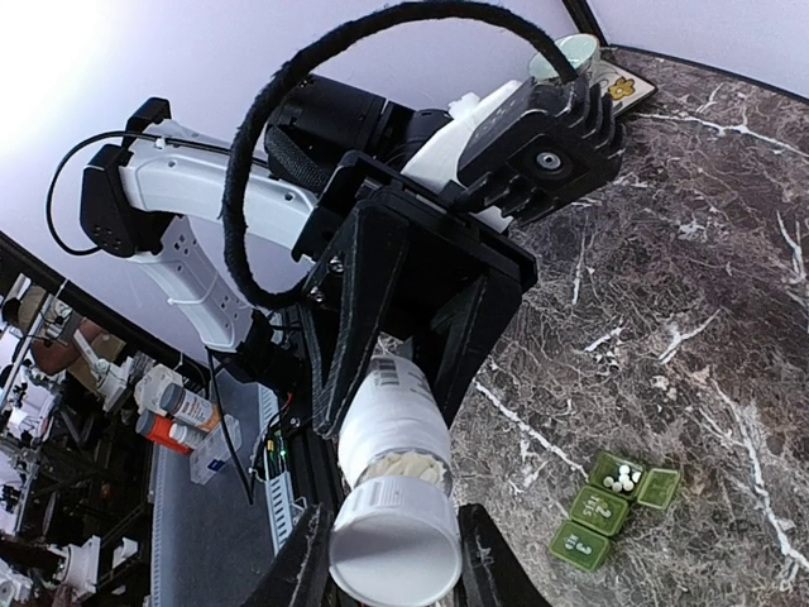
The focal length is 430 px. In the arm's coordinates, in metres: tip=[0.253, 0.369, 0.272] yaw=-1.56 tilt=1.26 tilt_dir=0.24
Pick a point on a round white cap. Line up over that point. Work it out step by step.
Round white cap: at (395, 550)
Going straight down, the gripper lands at: (394, 524)
Gap right in the image ≈ 0.008 m
Gap up in the image ≈ -0.009 m
Image right, in the arm's axes = (cos(yaw), sin(yaw)) = (cos(-1.56), sin(-1.56)) = (0.011, -1.000)
Image up, in the arm's axes = (-sin(yaw), cos(yaw)) = (1.000, 0.011)
Move = gap right × image right + gap up × image up = 0.008 × (0.011, -1.000) + (-0.009) × (1.000, 0.011) = (-0.009, -0.008) m
Target = tip + move = (0.253, 0.369) + (-0.009, -0.008) = (0.244, 0.361) m
Distance to move = √((-0.009)² + (-0.008)²) = 0.012 m
Lined up before moving (within 0.02 m)? 0.012 < 0.02, so yes
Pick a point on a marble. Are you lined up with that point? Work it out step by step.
Marble: at (655, 347)
Going straight down, the gripper lands at: (394, 524)
Gap right in the image ≈ 0.084 m
Gap up in the image ≈ 0.165 m
Image right, in the arm's axes = (cos(yaw), sin(yaw)) = (cos(-1.56), sin(-1.56)) = (0.011, -1.000)
Image up, in the arm's axes = (-sin(yaw), cos(yaw)) = (1.000, 0.011)
Move = gap right × image right + gap up × image up = 0.084 × (0.011, -1.000) + 0.165 × (1.000, 0.011) = (0.166, -0.082) m
Target = tip + move = (0.253, 0.369) + (0.166, -0.082) = (0.419, 0.287) m
Distance to move = √(0.166² + (-0.082)²) = 0.185 m
Lined up (within 0.02 m)? 0.185 ≥ 0.02, so no
